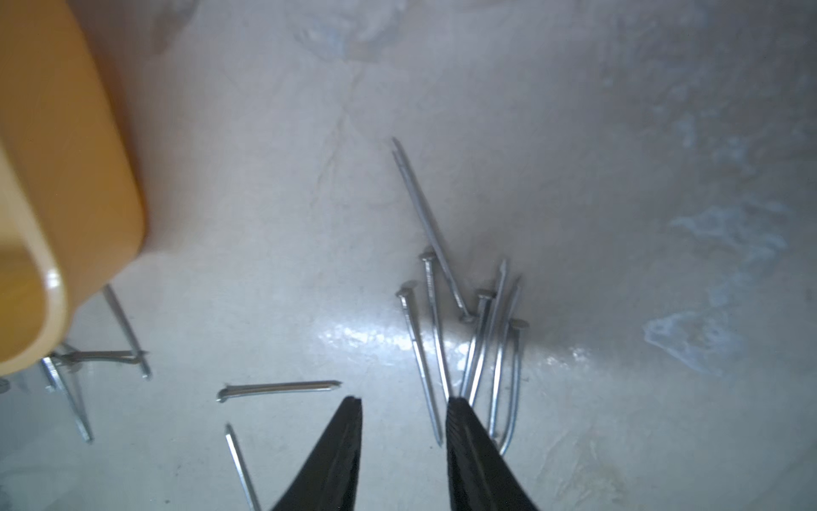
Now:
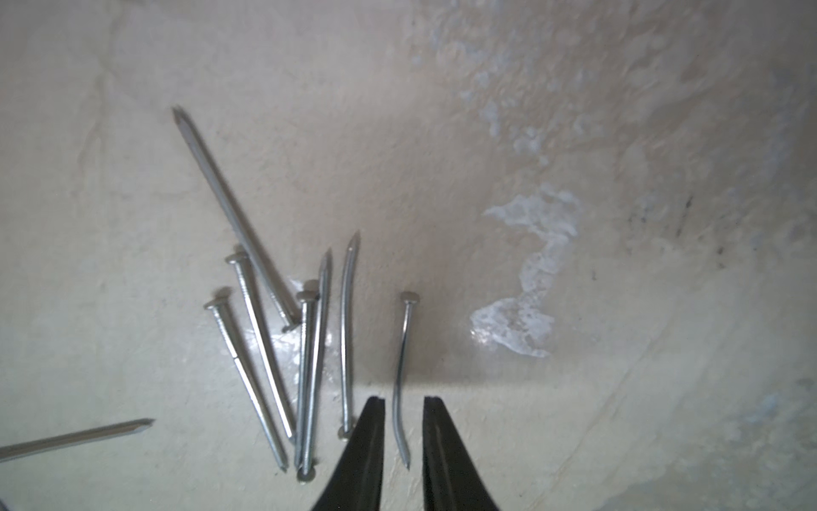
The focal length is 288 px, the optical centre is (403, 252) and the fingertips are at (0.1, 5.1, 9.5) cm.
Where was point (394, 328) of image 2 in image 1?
[558, 329]
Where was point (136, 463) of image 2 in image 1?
[323, 415]
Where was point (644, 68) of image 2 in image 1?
out of view
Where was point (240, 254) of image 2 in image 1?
[428, 253]
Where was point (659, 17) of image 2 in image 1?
out of view
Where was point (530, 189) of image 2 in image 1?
[729, 199]
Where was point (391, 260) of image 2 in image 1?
[562, 266]
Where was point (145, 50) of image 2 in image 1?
[374, 95]
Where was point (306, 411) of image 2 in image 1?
[466, 395]
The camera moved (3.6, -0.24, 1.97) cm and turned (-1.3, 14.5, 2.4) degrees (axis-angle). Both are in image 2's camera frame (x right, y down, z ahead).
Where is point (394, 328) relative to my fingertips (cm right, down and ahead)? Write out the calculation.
Same point in image 1: (558, 329)
Lens distortion: small
Corrected for the turn = (558, 329) rotated by (1.3, -14.5, -2.4) degrees = (476, 311)
Disparity in x = 476 - 394 = 82 px
Pixels from centre = 476 - 403 = 73 px
Depth = (focal length * move right - pixels from centre * move ahead) / disparity = (288 * 3.6 - 73 * 1.97) / 82 = (1036.8 - 143.81) / 82 = 892.99 / 82 = 10.9 cm
Right of the camera ~ -0.3 cm
Down from the camera ~ 2.7 cm
Offset = (right, down, depth) - fingertips = (-0.3, 2.7, 10.9) - (0.1, 5.1, 9.5) = (-0.4, -2.4, 1.4) cm
If I closed now, would that point be between the fingertips? no
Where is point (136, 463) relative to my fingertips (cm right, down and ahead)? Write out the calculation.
Same point in image 1: (323, 415)
Lens distortion: small
Corrected for the turn = (323, 415) rotated by (1.3, -14.5, -2.4) degrees = (246, 429)
Disparity in x = 246 - 136 = 110 px
Pixels from centre = 246 - 403 = -157 px
Depth = (focal length * move right - pixels from centre * move ahead) / disparity = (288 * 3.6 - (-157) * 1.97) / 110 = (1036.8 - (-309.29)) / 110 = 1346.09 / 110 = 12.2 cm
Right of the camera ~ -11.4 cm
Down from the camera ~ 8.4 cm
Offset = (right, down, depth) - fingertips = (-11.4, 8.4, 12.2) - (0.1, 5.1, 9.5) = (-11.5, 3.3, 2.7) cm
If I closed now, would that point be between the fingertips? no
